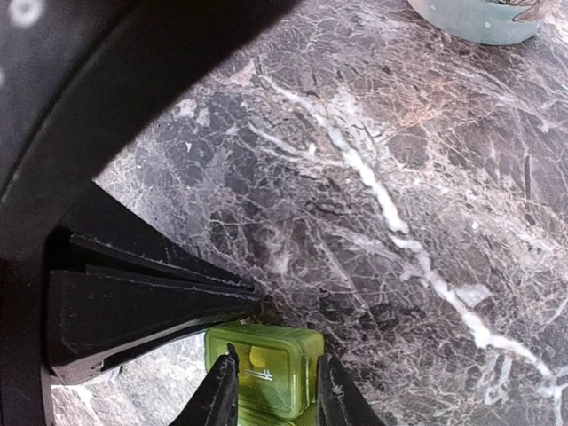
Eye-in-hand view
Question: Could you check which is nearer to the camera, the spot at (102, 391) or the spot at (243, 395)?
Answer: spot at (243, 395)

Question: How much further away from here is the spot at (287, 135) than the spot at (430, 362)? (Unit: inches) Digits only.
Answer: 1.3

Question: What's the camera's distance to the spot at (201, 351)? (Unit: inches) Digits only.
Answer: 5.0

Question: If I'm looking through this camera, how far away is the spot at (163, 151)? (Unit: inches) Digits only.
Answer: 5.9

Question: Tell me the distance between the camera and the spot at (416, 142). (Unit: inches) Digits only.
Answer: 4.1

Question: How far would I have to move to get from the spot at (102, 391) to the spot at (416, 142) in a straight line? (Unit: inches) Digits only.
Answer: 8.8

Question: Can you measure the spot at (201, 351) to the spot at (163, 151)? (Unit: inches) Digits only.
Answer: 4.0

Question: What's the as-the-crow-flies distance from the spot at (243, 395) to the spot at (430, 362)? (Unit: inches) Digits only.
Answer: 2.7

